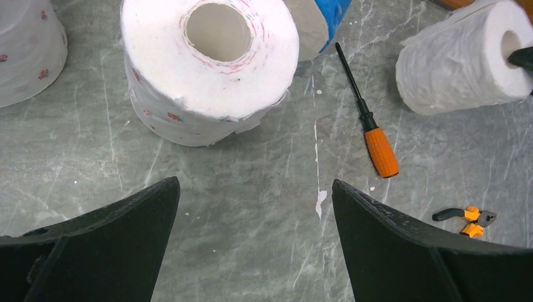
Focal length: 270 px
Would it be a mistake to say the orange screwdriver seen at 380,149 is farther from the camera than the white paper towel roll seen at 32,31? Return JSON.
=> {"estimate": "no"}
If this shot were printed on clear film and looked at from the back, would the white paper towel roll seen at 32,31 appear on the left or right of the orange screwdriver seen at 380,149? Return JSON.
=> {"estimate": "right"}
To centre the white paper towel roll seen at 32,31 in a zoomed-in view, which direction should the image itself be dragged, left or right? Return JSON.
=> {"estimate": "right"}
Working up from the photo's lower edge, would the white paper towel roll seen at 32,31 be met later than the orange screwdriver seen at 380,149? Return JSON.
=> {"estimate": "yes"}
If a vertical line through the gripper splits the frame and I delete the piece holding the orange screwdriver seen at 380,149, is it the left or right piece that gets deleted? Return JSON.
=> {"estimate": "right"}
